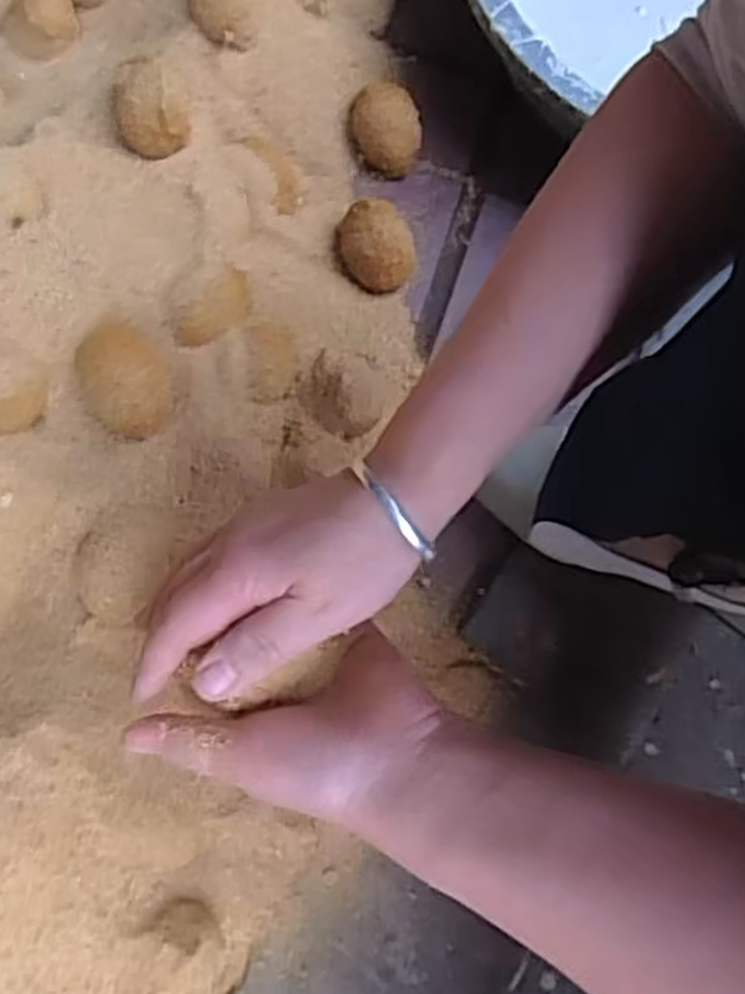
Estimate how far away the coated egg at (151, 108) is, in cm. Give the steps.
Endpoints: (148, 56), (148, 161)
Physical span ≈ 6.6 cm
Span in the image = 161 - 56 = 105 px
Focal length ≈ 900 px
Depth = focal length · physical span / span in the image = 900 · 6.6 / 105 = 56.6 cm
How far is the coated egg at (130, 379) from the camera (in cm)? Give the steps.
Endpoints: (123, 319), (124, 439)
Physical span ≈ 7.0 cm
Span in the image = √((124 - 123)² + (439 - 319)²) = 120 px
Depth = focal length · physical span / span in the image = 900 · 7.0 / 120 = 52.5 cm
